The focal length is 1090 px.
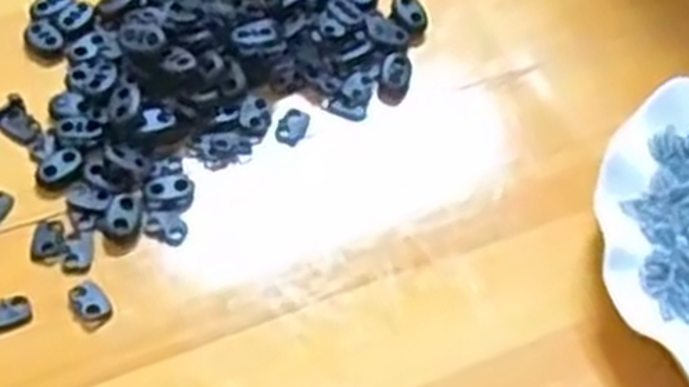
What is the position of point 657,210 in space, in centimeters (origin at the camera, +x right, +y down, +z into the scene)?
(12.9, 0.7, 44.8)

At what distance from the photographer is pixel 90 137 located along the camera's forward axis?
46.4 centimetres

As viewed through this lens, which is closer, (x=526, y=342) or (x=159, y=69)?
(x=526, y=342)

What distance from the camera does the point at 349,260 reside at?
45.1 centimetres

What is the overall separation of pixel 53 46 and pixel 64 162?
0.071 metres

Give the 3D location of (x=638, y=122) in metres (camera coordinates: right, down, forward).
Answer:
(0.129, -0.031, 0.475)

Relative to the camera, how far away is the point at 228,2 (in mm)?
503

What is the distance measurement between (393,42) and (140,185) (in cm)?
13.9

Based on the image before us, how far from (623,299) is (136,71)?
0.745ft

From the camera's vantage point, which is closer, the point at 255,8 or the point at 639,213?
the point at 639,213

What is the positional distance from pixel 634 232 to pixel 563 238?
0.093 ft

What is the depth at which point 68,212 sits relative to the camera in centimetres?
44.9

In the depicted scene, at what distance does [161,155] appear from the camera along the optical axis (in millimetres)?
462

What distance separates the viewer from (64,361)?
16.34 inches

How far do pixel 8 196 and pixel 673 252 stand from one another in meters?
0.271

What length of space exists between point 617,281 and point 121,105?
21.7cm

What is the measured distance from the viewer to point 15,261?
0.435 m

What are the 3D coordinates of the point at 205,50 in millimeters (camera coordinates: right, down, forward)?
(-61, -63, 477)

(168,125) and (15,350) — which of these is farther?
(168,125)

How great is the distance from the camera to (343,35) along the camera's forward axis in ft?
1.661

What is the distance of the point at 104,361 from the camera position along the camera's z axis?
16.41 inches
